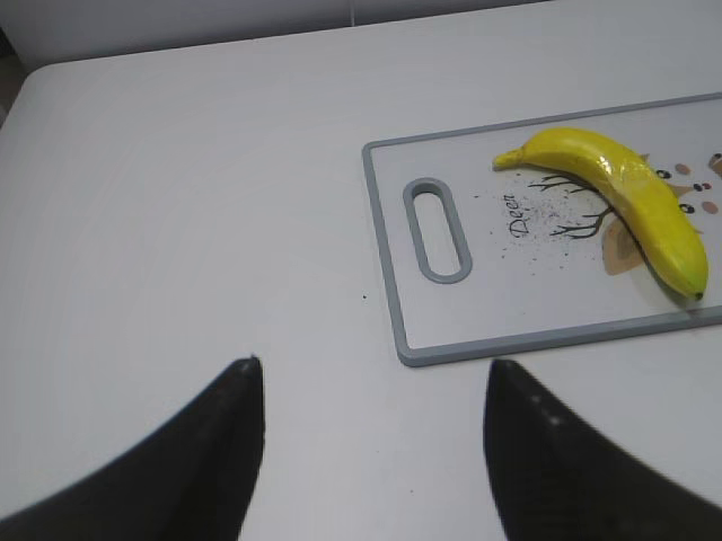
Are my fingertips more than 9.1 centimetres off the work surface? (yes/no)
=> yes
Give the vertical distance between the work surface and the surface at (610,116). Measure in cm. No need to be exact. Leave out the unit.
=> 0
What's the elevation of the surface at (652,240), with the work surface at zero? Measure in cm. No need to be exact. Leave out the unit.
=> 3
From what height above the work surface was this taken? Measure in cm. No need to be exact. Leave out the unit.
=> 34
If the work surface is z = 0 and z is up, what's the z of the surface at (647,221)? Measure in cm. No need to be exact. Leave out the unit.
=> 3
